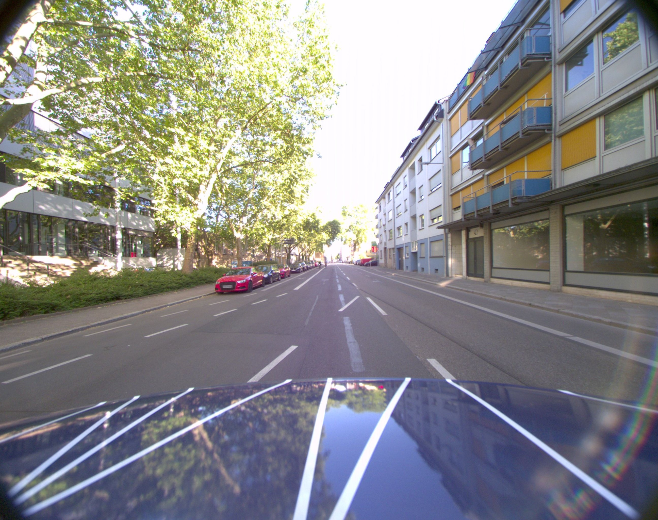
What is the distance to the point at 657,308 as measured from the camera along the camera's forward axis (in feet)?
20.5

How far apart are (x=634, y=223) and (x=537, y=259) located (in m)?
5.61

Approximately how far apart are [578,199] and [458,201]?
8.17 metres

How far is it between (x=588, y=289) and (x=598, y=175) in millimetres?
3837

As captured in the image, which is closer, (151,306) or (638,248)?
(151,306)

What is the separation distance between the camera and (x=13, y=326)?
245 inches

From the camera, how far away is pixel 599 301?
763 centimetres

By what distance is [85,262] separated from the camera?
15945 millimetres

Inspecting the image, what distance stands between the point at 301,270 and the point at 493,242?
76.6 feet

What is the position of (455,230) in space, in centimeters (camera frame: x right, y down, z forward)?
(887, -223, 1636)

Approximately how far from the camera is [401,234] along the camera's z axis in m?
30.4

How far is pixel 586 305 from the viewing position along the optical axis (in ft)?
23.6

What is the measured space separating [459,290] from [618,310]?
217 inches

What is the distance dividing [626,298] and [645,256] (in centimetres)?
1032

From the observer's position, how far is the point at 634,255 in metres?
12.7

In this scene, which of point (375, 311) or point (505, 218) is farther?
point (505, 218)

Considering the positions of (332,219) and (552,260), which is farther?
(332,219)

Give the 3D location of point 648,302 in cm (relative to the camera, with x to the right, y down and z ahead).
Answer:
(887, 112, 644)

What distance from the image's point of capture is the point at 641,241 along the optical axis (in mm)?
12685

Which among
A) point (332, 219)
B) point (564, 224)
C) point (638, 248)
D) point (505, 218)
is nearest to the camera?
point (564, 224)

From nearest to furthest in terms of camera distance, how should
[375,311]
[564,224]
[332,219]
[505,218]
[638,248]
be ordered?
1. [375,311]
2. [564,224]
3. [505,218]
4. [638,248]
5. [332,219]

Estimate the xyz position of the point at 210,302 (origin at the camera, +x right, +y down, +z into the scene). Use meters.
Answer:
(-5.49, 1.82, 10.60)

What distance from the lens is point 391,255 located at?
35617 mm
